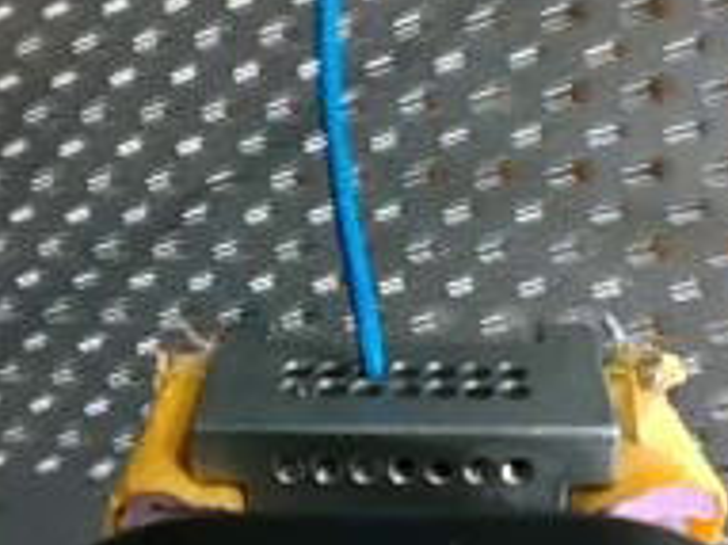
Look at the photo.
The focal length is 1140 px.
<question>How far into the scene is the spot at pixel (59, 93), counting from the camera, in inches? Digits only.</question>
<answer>14.6</answer>
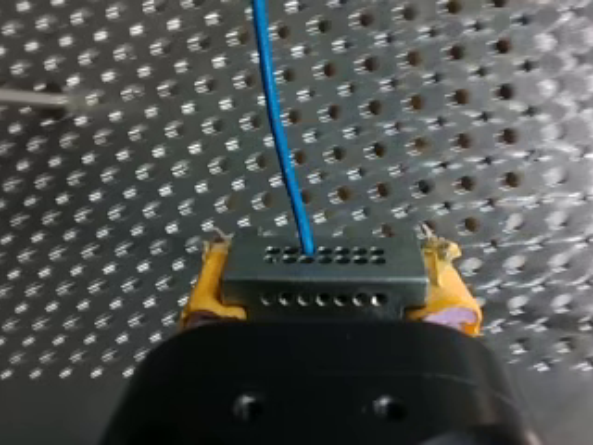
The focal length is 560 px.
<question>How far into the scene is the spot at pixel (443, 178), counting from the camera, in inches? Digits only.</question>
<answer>10.9</answer>
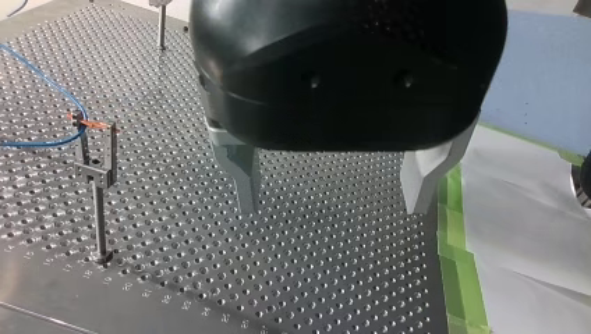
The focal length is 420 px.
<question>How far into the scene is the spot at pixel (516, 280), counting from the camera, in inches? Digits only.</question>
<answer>22.6</answer>
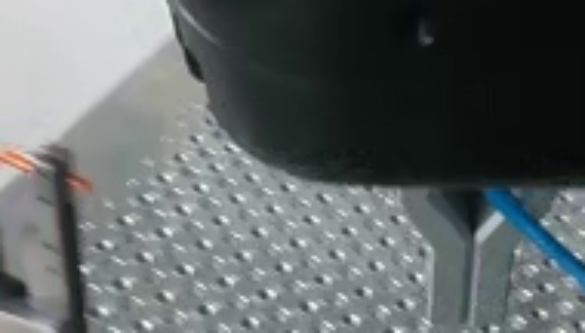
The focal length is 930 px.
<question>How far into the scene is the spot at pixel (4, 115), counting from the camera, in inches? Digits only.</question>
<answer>63.6</answer>
